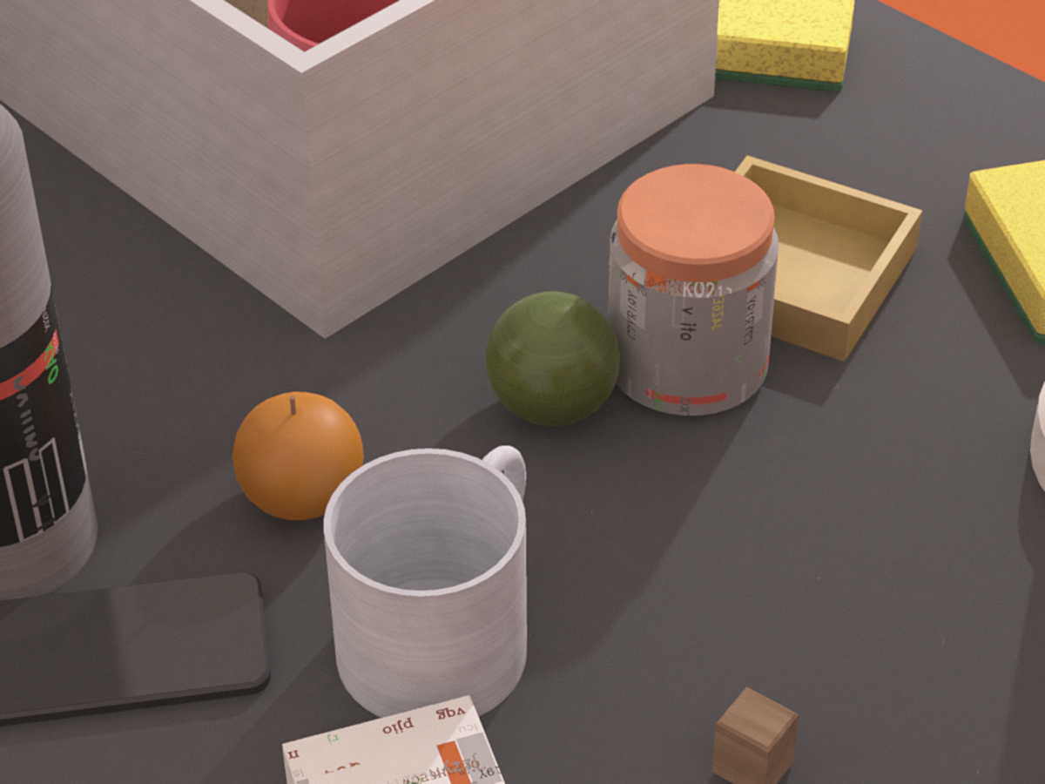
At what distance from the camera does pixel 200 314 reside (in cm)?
124.5

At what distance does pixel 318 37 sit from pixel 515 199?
0.506 feet

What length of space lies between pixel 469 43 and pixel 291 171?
113 millimetres

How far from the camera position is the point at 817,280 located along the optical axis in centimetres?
125.6

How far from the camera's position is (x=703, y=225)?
113.2cm

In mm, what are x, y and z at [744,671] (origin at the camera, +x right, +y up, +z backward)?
(101, -126, -1067)

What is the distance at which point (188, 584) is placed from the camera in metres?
1.10

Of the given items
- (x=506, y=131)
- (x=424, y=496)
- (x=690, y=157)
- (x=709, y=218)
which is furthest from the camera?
(x=690, y=157)

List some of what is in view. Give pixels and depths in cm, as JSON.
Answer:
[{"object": "jar", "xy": [692, 288], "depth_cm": 112.4}, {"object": "block", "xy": [754, 740], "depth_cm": 99.4}]

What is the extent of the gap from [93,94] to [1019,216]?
504 mm

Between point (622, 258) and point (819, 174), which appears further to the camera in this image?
point (819, 174)

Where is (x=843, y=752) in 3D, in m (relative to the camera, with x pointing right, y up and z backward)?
(0.141, -0.158, -1.033)

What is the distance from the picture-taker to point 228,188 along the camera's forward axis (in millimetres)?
1226

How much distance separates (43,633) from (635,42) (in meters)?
0.47

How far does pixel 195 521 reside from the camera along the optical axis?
1.14 meters

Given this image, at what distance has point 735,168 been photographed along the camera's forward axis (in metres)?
1.33

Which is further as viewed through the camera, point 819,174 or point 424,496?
point 819,174

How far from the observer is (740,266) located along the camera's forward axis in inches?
44.19
